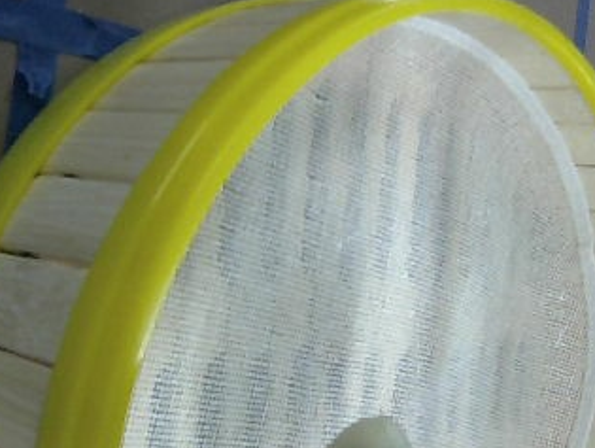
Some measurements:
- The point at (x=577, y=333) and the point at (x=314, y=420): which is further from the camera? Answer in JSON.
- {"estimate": "point at (x=577, y=333)"}
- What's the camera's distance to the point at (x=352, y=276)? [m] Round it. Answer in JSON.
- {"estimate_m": 0.24}
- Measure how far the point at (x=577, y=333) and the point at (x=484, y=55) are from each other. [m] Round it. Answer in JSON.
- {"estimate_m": 0.11}
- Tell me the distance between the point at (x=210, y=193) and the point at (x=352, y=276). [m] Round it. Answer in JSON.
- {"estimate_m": 0.09}
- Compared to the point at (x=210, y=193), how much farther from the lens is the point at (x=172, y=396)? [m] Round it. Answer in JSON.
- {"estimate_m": 0.05}
